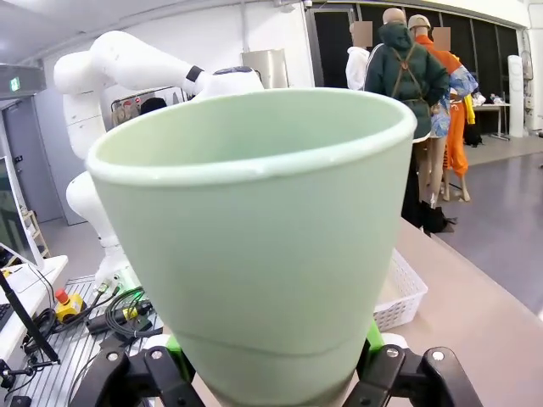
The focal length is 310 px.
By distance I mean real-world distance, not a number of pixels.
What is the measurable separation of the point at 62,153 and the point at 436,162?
4274 mm

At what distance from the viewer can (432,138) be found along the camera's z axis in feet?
6.686

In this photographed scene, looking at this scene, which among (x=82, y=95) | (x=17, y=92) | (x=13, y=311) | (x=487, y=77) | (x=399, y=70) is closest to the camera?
(x=82, y=95)

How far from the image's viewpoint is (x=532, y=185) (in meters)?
2.633

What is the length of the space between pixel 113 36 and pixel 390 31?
160.4 centimetres

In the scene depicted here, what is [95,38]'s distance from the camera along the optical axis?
3157 millimetres

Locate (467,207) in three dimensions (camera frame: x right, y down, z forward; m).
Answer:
(1.810, -0.073, 2.477)

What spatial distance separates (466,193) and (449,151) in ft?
1.514

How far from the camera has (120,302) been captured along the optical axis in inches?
30.63

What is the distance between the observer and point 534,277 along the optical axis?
57.81 inches

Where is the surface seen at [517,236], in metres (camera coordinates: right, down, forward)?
(1.942, 0.173, 1.898)

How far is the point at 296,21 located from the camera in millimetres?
3687

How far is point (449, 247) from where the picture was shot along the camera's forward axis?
2009 mm

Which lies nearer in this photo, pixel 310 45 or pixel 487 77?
pixel 310 45

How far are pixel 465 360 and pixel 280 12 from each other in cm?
442.3

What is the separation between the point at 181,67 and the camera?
59.0 cm

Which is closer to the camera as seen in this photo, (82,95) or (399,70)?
(82,95)
